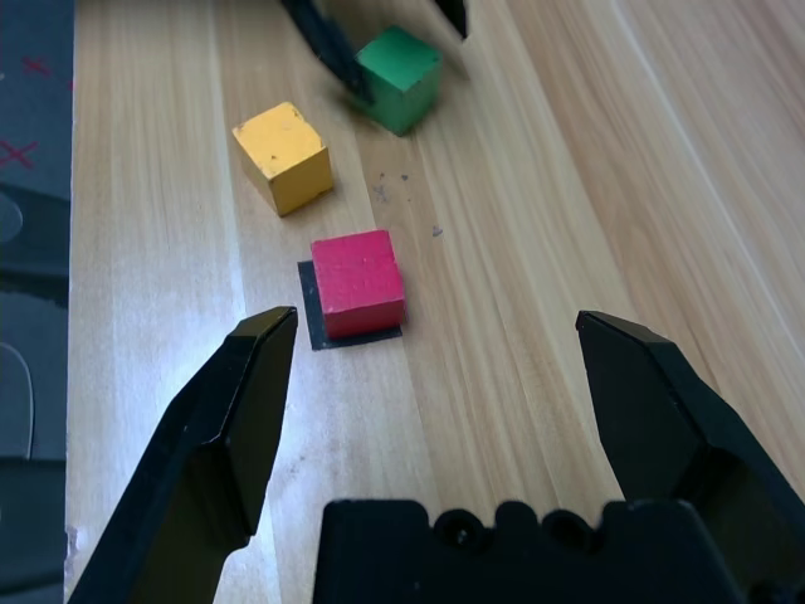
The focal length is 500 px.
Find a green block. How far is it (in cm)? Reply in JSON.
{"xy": [400, 66], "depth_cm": 30.1}
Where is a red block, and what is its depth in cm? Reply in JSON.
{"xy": [359, 279], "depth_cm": 24.5}
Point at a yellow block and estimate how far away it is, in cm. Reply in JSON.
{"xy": [283, 154], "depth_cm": 27.3}
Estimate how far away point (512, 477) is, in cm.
24.5
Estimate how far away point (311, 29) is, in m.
0.28
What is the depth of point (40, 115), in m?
1.18
